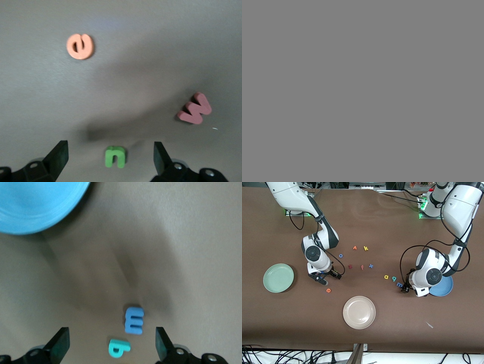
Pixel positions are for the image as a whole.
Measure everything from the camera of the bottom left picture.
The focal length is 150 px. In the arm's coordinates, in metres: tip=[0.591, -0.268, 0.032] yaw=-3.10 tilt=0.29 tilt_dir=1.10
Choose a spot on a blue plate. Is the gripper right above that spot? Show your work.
Blue plate: pixel (30, 209)
Spot straight below the gripper: (118, 310)
Offset right in the picture ≈ -0.098 m
Offset up in the picture ≈ 0.130 m
Picture right, in the arm's axes = (cos(yaw), sin(yaw)) = (cos(-3.10), sin(-3.10)) = (-0.999, -0.042)
Picture up, in the arm's axes = (-sin(yaw), cos(yaw)) = (0.042, -0.999)
Move = offset right · picture right + offset up · picture up = -0.098 · (-0.999, -0.042) + 0.130 · (0.042, -0.999) = (0.103, -0.126) m
New position = tip + move = (0.591, -0.268) + (0.103, -0.126) = (0.694, -0.394) m
Distance to move = √(0.103² + (-0.126)²) = 0.163 m
Lined up (within 0.02 m)? 0.163 ≥ 0.02, so no
